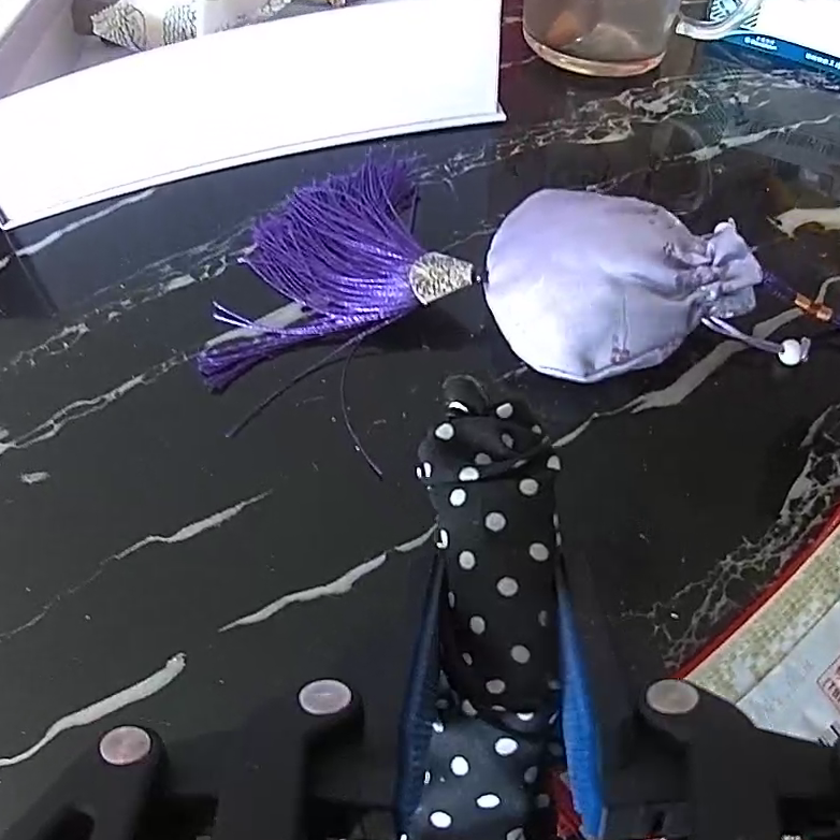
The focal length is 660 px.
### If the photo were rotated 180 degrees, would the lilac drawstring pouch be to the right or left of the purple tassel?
left

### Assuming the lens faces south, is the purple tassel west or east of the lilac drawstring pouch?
east

